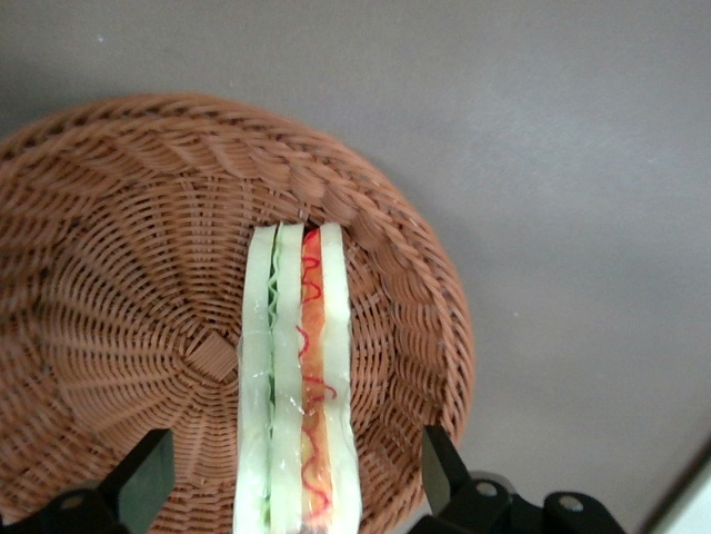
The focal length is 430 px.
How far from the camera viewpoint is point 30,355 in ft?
0.807

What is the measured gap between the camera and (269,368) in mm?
193

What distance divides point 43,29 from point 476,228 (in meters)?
0.253

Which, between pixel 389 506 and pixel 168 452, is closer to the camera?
pixel 168 452

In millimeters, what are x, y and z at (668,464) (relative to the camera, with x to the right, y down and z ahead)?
(236, 146, 326)

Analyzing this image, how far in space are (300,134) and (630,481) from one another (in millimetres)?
351

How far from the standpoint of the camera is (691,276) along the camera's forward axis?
27.9 cm

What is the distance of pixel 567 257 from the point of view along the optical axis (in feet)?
0.887

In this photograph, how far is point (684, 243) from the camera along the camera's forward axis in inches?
10.68

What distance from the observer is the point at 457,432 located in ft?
0.779

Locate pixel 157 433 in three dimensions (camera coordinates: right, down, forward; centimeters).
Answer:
(-6.4, 5.1, 13.6)

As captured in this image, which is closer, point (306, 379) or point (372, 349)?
point (306, 379)

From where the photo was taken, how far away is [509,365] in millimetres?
293

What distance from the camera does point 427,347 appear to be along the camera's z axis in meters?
0.240

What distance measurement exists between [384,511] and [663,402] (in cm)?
21.7

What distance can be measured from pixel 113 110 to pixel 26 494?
0.218 meters

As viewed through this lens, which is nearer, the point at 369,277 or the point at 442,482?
the point at 442,482

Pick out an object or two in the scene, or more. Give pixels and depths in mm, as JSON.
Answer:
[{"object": "sandwich", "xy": [298, 378], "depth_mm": 188}, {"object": "basket", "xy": [132, 277], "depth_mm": 242}]
